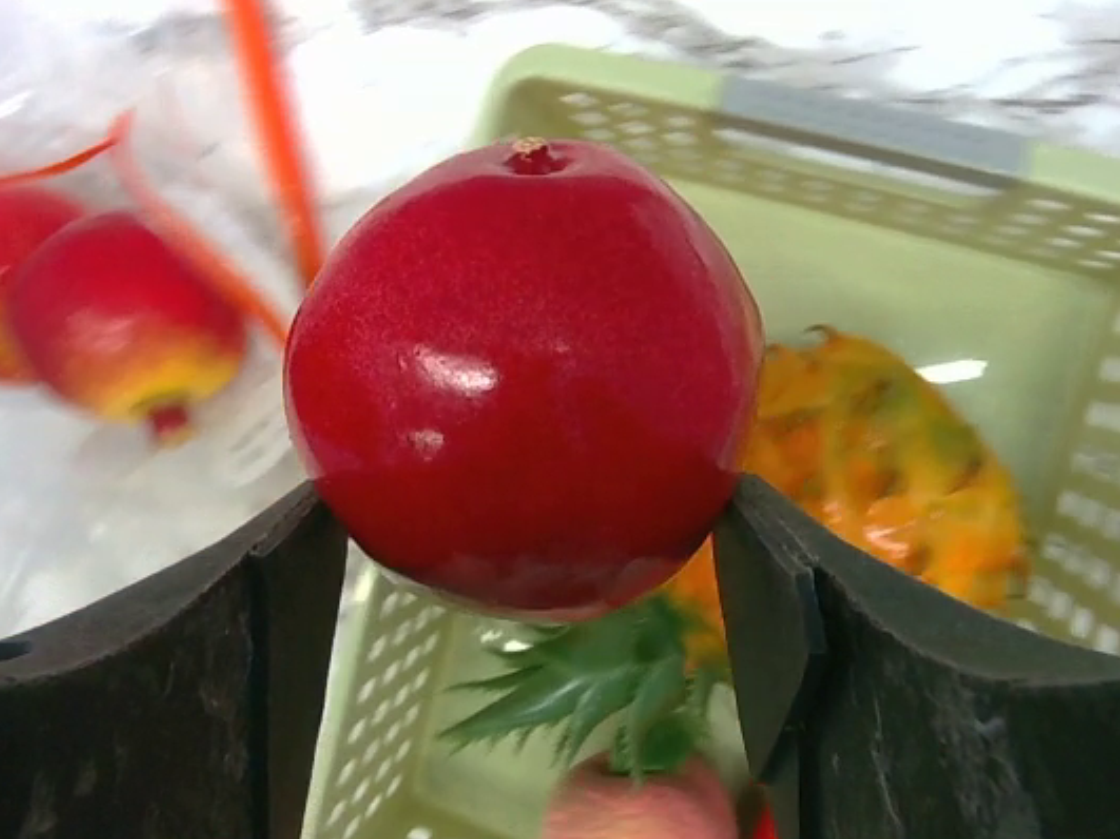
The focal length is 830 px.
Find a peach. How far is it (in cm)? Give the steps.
Location: (631, 829)
Opposite edges: (543, 821), (737, 821)
Size in the image = 737 - 543 = 194 px
Real size ~ 6.3 cm
Distance from the camera = focal length * real size / size in the image = 830 * 6.3 / 194 = 27.0 cm
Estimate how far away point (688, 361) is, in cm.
11.1
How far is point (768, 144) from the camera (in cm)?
23.9
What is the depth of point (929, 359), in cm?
28.8
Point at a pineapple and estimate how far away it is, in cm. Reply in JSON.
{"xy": [884, 483], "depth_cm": 22.0}
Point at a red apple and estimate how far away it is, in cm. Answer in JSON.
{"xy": [522, 372], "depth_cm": 10.4}
